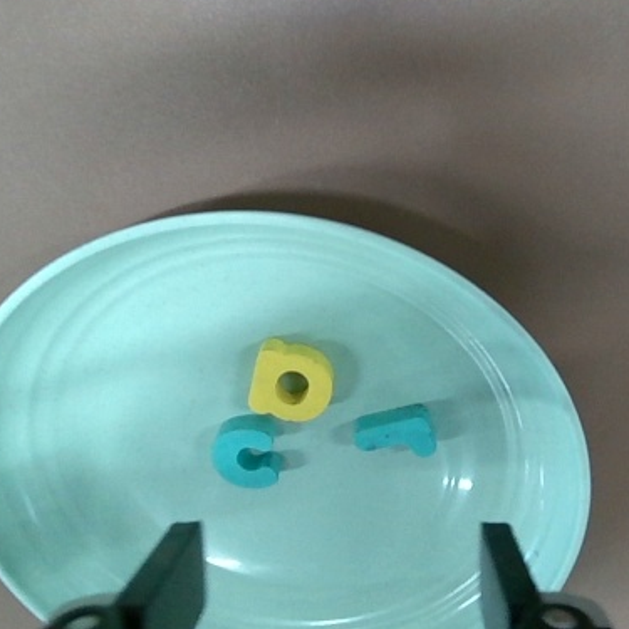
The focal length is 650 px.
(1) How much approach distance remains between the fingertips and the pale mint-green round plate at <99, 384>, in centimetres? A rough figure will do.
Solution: 4 cm
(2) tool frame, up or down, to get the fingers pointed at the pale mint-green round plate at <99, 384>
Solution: Up
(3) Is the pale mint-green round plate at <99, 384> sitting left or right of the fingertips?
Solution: Left
